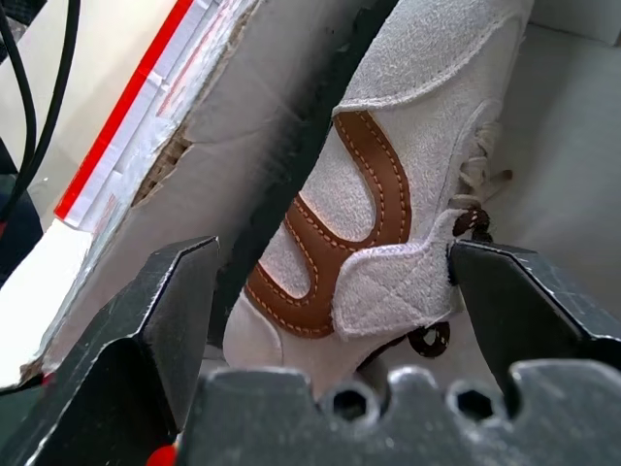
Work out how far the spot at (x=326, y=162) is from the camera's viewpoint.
Approximately 0.11 metres.
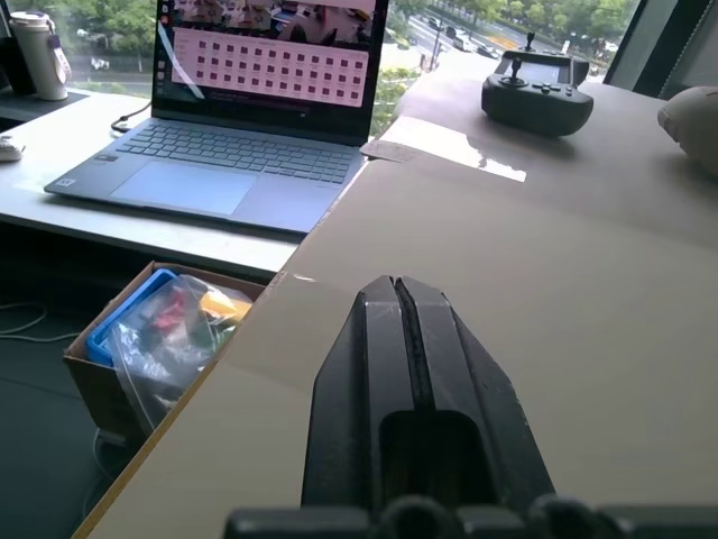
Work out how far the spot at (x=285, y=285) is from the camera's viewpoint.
Approximately 0.20 metres.
